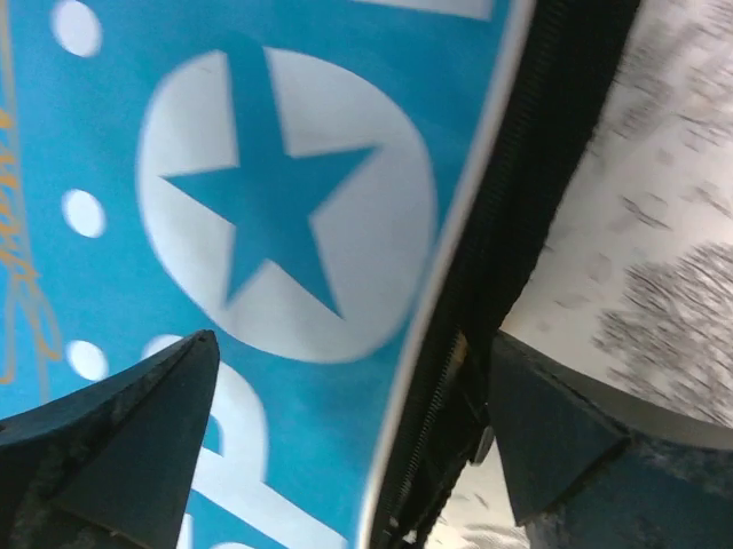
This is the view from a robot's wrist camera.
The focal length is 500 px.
Comparing the SPORT bag at (239, 195) with the point at (372, 26), the object at greater depth is the SPORT bag at (239, 195).
The point at (346, 340) sits 147 millimeters from the camera.
From the lens, the point at (558, 128) is about 123 millimeters away.
Relative to the camera, the point at (499, 281) is deeper than the point at (596, 50) by 24 millimeters.
